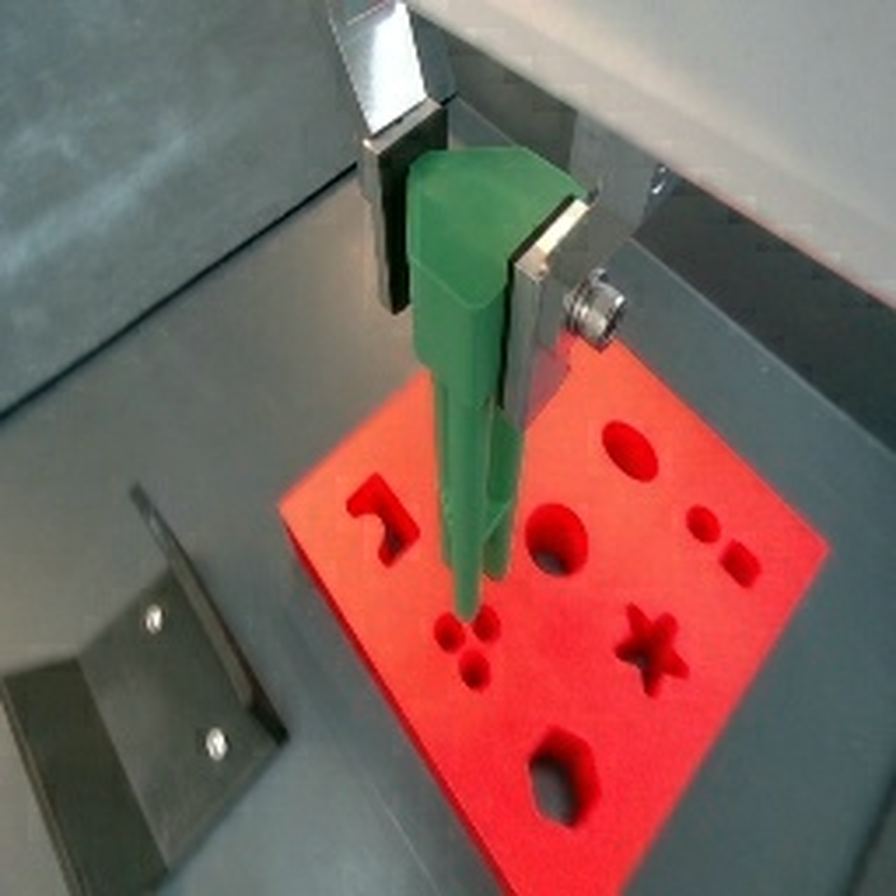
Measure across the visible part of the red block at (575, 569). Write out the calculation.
Real span ~ 22.9 cm
Edge pixels: (411, 734), (713, 432)
Span in pixels = sqrt((713 - 411)**2 + (734 - 432)**2) = 427 px
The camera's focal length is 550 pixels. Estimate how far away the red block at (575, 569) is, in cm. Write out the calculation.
Distance = focal length * real span / span in pixels = 550 * 22.9 / 427 = 29.5 cm
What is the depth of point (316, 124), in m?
0.503
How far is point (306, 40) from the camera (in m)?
0.493
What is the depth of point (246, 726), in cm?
31.1
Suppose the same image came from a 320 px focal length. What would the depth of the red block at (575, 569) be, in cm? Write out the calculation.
Distance = focal length * real span / span in pixels = 320 * 22.9 / 427 = 17.2 cm
